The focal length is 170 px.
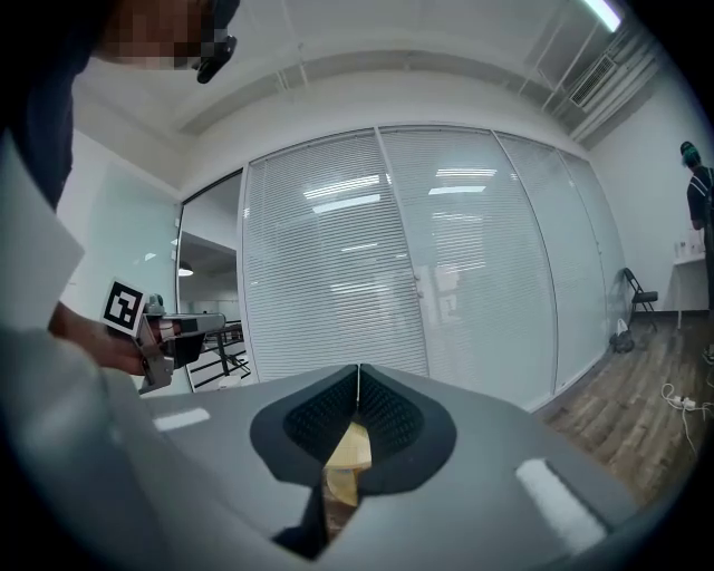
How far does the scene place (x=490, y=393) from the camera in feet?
2.719

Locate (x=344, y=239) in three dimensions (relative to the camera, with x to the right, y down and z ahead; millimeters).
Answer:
(-89, -270, 1026)

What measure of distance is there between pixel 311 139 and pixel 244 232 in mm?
921

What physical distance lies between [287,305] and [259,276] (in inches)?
11.85

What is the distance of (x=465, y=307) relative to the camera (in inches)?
35.53

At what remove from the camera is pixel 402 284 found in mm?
962

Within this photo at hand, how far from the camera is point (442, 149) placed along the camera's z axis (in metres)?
1.007

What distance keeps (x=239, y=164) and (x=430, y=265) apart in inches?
72.33

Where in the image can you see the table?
[346,451]

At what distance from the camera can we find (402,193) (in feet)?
3.294

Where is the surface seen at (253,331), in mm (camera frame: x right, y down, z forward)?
(-732, 345, 1045)

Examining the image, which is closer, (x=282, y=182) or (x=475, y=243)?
(x=475, y=243)

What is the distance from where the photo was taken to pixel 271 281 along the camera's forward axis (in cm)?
106.0

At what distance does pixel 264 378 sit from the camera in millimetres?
1005

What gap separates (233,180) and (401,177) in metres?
1.535

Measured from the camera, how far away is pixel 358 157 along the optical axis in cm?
106.8

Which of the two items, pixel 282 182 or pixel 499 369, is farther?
pixel 282 182
